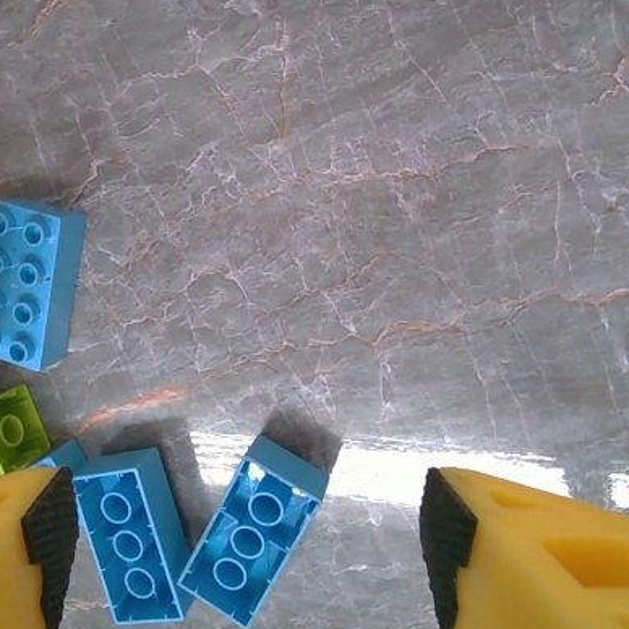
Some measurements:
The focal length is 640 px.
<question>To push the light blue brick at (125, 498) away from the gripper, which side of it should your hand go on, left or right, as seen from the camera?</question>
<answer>Right</answer>
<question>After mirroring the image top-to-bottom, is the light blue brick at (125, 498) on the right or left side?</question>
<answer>Left</answer>
